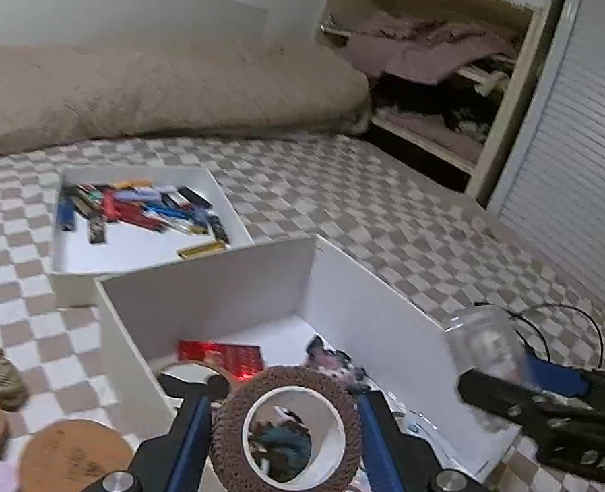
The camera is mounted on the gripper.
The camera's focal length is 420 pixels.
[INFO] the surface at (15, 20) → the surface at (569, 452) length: 50.5 in
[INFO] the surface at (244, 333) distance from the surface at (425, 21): 49.8 in
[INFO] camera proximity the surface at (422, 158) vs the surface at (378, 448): the surface at (378, 448)
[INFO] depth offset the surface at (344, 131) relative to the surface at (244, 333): 32.1 in
